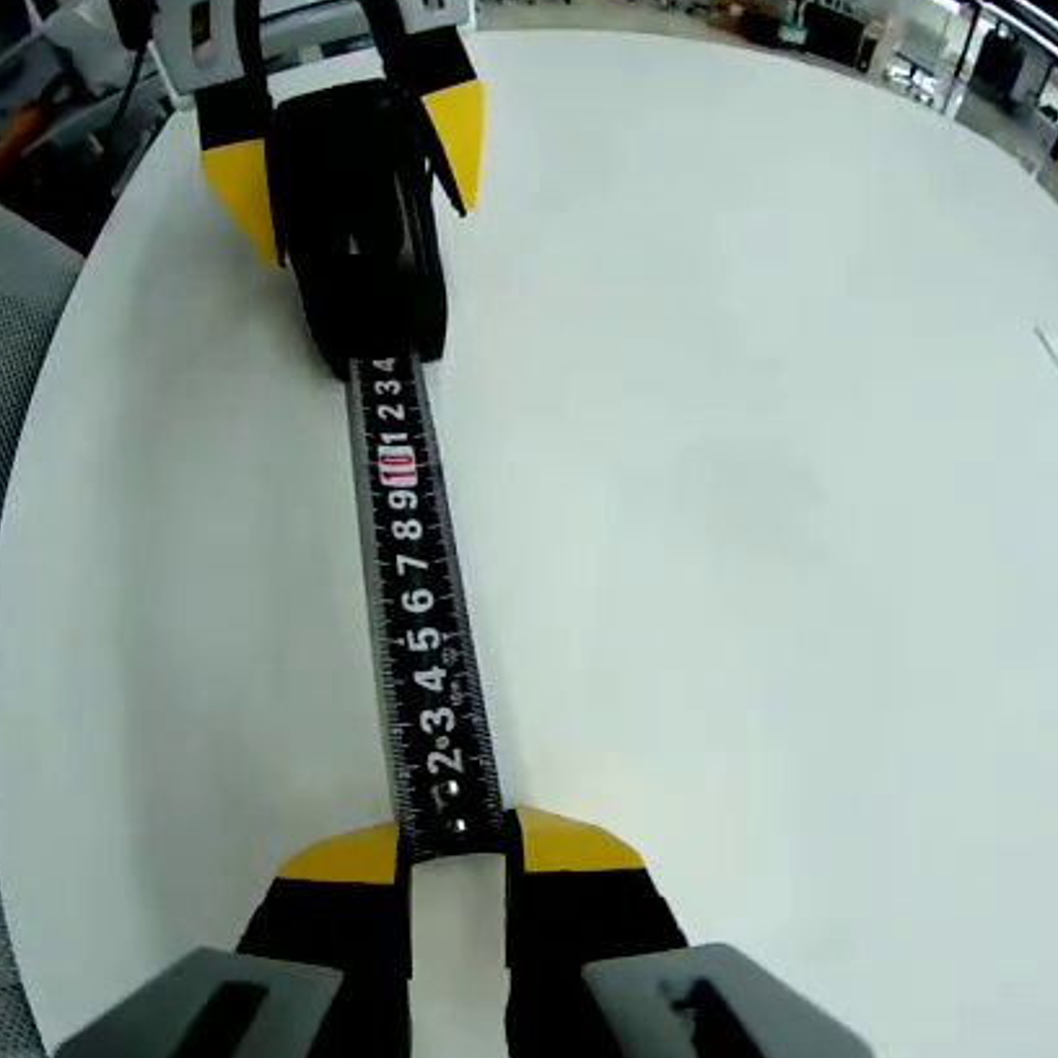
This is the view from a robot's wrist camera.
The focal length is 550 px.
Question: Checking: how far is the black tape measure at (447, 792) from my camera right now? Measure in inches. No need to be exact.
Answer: Approximately 5 inches.

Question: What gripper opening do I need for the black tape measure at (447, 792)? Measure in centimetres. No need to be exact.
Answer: Approximately 2 centimetres.

